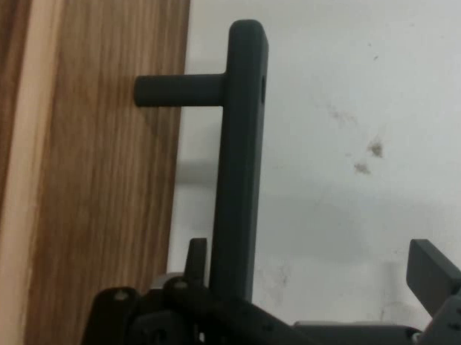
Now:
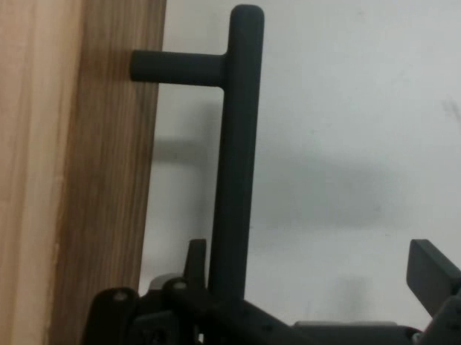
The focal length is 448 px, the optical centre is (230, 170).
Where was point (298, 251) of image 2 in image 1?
out of view
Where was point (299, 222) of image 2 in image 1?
out of view
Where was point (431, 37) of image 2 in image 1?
out of view
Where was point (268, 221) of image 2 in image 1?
out of view
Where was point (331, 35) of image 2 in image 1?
out of view
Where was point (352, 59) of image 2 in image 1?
out of view
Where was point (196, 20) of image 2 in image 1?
out of view
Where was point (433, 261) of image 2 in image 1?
on the gripper
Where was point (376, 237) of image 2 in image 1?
out of view
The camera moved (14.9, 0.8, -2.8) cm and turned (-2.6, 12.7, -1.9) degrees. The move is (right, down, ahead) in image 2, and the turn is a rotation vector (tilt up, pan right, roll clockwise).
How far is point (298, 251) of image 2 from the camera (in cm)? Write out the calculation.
In image 1: out of view, so can't triangulate
Depth ≈ 24.5 cm
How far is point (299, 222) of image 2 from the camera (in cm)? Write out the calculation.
In image 1: out of view, so can't triangulate
Depth ≈ 24.6 cm
